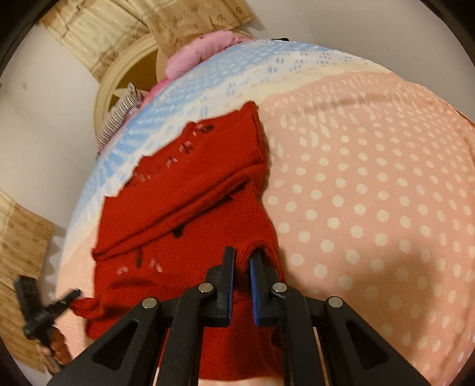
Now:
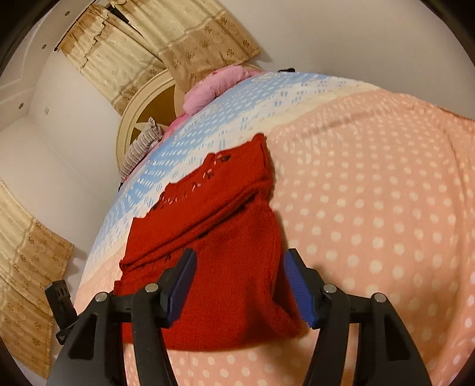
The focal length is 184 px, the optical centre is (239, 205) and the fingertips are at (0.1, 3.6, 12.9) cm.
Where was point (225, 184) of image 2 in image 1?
[207, 163]
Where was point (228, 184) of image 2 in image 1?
[211, 163]
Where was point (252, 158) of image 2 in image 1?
[242, 132]
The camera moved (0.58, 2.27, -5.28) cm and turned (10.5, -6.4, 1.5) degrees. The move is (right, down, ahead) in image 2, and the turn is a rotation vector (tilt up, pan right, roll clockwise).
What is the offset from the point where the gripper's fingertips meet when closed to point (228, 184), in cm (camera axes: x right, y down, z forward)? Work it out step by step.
Same point in image 1: (211, 163)
Lens distortion: small
Without the rotation = (211, 163) rotated by (-10.5, 6.4, -1.5) degrees = (232, 198)
Disparity in y = 198 - 184 = 14 px
Pixels from centre = 198 - 205 = -7 px
Depth = (focal length * move down - pixels from centre * move ahead) / disparity = (184 * 2.27 - (-7) * (-5.28)) / 14 = (417.68 - 36.96) / 14 = 380.72 / 14 = 27.2 cm
Right of the camera = (x - centre x) * depth / focal length = (228 - 239) * 27.2 / 184 = -1.6 cm
Down from the camera = (y - centre y) * depth / focal length = (184 - 205) * 27.2 / 184 = -3.1 cm
From the fingertips = (right, down, depth) - fingertips = (-1.6, -3.1, 27.2) - (0.1, 3.6, 12.9) = (-1.7, -6.7, 14.3) cm
Would closing now pinch that exact spot? no
